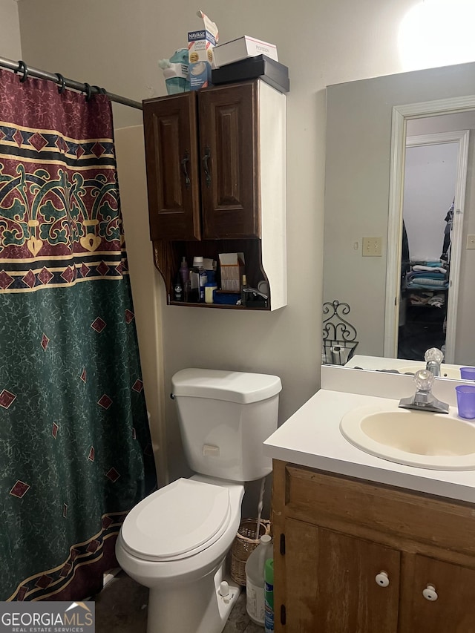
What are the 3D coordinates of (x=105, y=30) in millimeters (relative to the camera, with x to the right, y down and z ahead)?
(-570, -1241, 2025)

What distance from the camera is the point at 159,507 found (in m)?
1.62

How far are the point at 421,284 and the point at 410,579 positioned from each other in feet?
2.93

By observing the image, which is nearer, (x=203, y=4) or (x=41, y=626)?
(x=41, y=626)

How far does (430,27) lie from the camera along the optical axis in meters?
1.45

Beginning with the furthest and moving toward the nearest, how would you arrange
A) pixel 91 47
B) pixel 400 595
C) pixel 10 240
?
pixel 91 47 → pixel 10 240 → pixel 400 595

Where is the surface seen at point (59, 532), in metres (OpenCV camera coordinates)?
(-0.62, 0.75, 1.63)

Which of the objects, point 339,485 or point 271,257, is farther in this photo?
point 271,257

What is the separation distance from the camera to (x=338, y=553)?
130cm

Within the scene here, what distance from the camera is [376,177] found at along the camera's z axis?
160 centimetres

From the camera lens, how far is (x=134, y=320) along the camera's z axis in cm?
198

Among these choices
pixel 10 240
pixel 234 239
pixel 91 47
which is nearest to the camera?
pixel 10 240

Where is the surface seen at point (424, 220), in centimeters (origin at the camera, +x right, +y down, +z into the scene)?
(62, -32, 155)

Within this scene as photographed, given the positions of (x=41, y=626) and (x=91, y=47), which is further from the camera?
(x=91, y=47)

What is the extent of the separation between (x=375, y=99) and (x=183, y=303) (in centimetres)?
101

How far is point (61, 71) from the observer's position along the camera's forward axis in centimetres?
218

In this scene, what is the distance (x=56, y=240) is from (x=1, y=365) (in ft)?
1.47

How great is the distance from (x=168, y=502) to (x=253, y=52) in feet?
5.09

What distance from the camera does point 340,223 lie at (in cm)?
168

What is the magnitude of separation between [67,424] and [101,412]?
0.21m

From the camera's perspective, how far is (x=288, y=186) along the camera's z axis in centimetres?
175

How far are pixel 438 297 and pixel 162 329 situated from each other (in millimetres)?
1170

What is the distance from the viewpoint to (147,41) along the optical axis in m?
1.94
